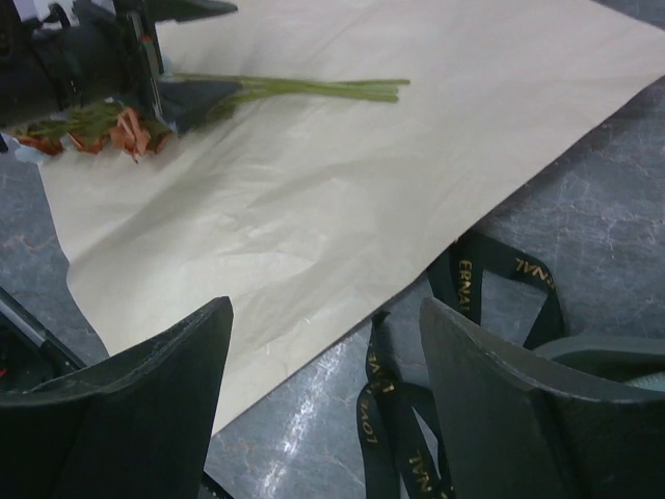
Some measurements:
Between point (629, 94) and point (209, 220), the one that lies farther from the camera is point (209, 220).
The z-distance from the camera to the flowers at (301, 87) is 43.6 cm.
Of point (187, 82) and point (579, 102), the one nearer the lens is point (579, 102).
